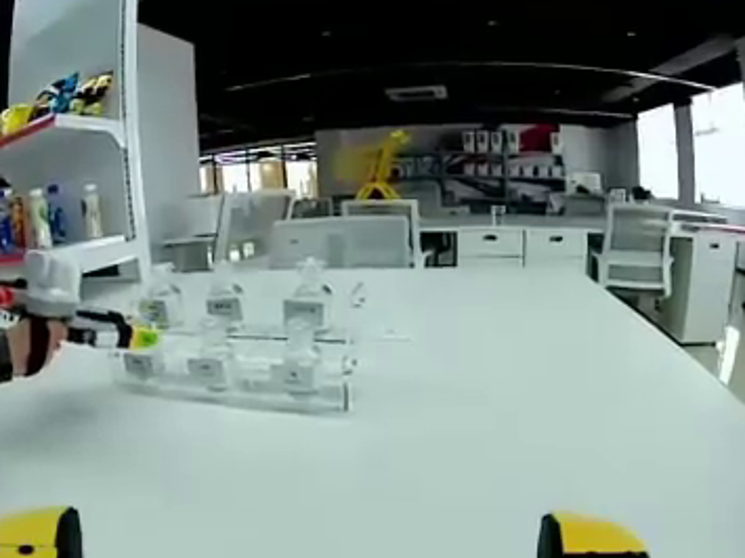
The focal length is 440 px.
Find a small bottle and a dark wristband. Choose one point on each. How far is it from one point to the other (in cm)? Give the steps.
Small bottle: pixel (307, 305), depth ≈ 52.3 cm
Dark wristband: pixel (1, 351), depth ≈ 41.5 cm
Offset across the image ≈ 35.3 cm
Depth offset = 52.3 - 41.5 = 10.8 cm
Distance = √(offset across the image² + depth offset²) = √(35.3² + 10.8²) = 36.9 cm
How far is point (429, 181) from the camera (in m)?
5.612
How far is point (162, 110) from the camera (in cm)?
325.2
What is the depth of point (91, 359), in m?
0.702
